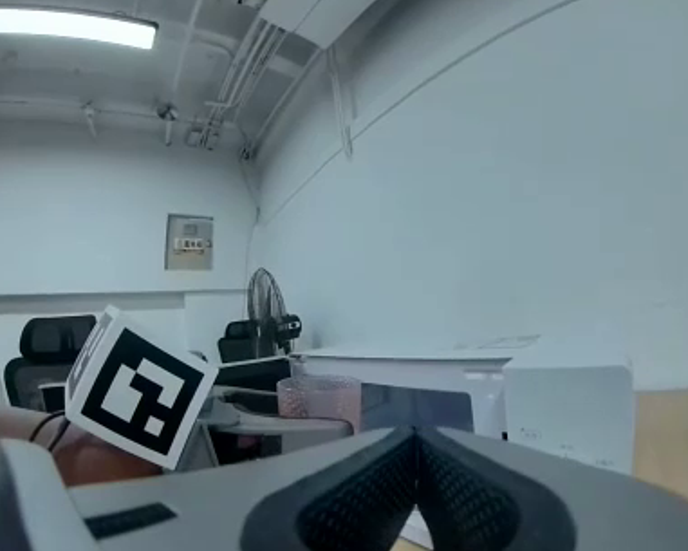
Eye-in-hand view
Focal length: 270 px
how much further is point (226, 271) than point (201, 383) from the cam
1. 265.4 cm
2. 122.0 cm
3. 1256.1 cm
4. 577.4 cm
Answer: 1
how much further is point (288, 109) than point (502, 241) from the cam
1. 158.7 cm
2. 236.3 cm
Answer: 1
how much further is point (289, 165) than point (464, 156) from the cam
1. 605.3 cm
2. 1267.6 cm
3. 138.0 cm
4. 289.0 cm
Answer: 3
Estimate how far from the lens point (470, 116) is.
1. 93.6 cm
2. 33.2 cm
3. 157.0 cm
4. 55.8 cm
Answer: 1
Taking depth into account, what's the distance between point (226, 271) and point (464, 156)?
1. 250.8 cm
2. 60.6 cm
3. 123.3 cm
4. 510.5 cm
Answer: 1
